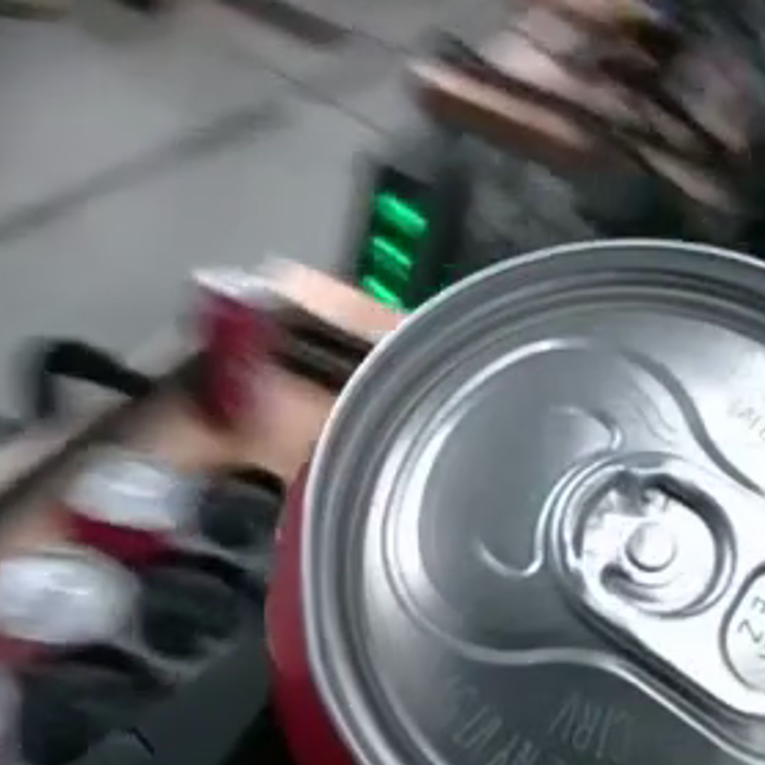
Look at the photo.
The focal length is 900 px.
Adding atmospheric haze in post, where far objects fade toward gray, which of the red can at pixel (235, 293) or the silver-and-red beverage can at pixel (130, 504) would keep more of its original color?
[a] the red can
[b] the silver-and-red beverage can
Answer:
[b]
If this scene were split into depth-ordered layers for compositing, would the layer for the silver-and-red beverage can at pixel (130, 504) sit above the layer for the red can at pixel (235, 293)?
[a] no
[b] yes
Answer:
[b]
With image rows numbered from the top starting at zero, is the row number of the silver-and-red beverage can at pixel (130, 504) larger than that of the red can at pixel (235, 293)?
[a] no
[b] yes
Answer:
[b]
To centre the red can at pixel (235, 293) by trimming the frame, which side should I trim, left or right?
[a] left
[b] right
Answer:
[b]
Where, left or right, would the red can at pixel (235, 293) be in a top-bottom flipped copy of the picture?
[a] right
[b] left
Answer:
[b]
